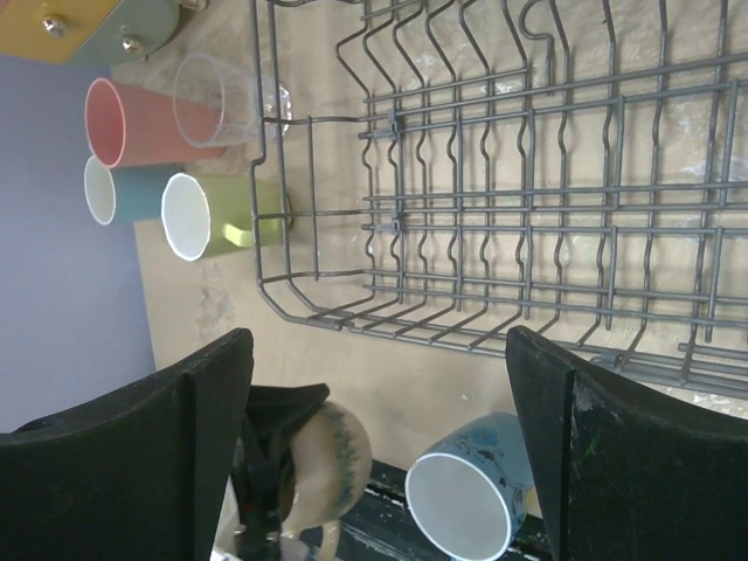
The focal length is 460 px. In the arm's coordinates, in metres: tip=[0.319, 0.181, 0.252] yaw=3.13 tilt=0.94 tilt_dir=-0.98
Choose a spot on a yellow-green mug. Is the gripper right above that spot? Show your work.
Yellow-green mug: pixel (224, 199)
Going straight down, the gripper lands at: (580, 264)
Offset right in the image ≈ -0.291 m
Offset up in the image ≈ 0.051 m
Image right, in the arm's axes = (cos(yaw), sin(yaw)) = (cos(3.13), sin(3.13)) = (-1.000, 0.012)
Image up, in the arm's axes = (-sin(yaw), cos(yaw)) = (-0.012, -1.000)
Move = offset right × image right + offset up × image up = -0.291 × (-1.000, 0.012) + 0.051 × (-0.012, -1.000) = (0.290, -0.054) m
New position = tip + move = (0.319, 0.181) + (0.290, -0.054) = (0.609, 0.127) m
Length of the move = √(0.290² + (-0.054)²) = 0.295 m
Lined up (within 0.02 m)? 0.295 ≥ 0.02, so no
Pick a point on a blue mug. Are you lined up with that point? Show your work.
Blue mug: pixel (469, 485)
Going straight down, the gripper lands at: (580, 264)
Offset right in the image ≈ -0.051 m
Offset up in the image ≈ -0.164 m
Image right, in the arm's axes = (cos(yaw), sin(yaw)) = (cos(3.13), sin(3.13)) = (-1.000, 0.012)
Image up, in the arm's axes = (-sin(yaw), cos(yaw)) = (-0.012, -1.000)
Move = offset right × image right + offset up × image up = -0.051 × (-1.000, 0.012) + (-0.164) × (-0.012, -1.000) = (0.053, 0.163) m
New position = tip + move = (0.319, 0.181) + (0.053, 0.163) = (0.372, 0.344) m
Length of the move = √(0.053² + 0.163²) = 0.171 m
Lined up (within 0.02 m)? 0.171 ≥ 0.02, so no
